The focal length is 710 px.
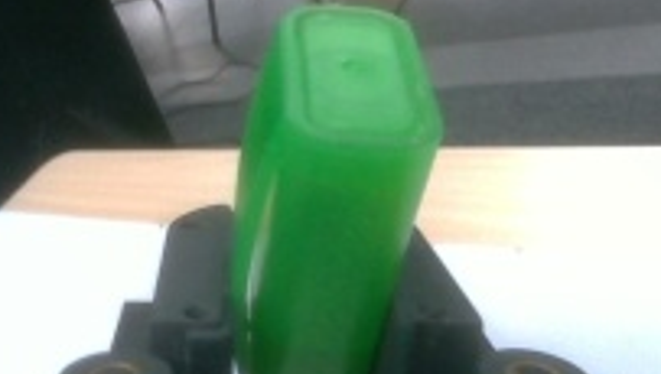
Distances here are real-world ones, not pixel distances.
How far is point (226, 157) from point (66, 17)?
90.7 cm

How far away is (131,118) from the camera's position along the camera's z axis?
1.36 meters

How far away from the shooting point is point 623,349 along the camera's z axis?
269mm

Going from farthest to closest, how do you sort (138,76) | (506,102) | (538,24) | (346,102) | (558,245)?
(538,24)
(506,102)
(138,76)
(558,245)
(346,102)

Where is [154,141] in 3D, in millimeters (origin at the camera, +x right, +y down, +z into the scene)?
(-354, -92, 1394)

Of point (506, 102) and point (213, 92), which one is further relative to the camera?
point (213, 92)

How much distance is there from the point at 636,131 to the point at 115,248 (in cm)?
130.5

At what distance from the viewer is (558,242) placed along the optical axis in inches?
13.57

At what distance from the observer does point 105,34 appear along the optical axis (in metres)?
1.27

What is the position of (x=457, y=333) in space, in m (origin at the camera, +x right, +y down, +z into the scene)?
(0.013, 0.016, 0.079)

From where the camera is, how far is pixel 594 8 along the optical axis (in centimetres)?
190.3

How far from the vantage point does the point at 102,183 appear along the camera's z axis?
50.4 centimetres

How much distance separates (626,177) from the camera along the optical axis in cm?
37.0

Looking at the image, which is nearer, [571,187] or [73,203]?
[571,187]

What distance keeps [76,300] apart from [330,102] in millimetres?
341

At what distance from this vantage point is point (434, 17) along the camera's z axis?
2.11 metres

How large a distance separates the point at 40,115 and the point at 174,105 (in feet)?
2.61

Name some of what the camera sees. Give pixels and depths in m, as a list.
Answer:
- marker (317, 313): 0.079 m
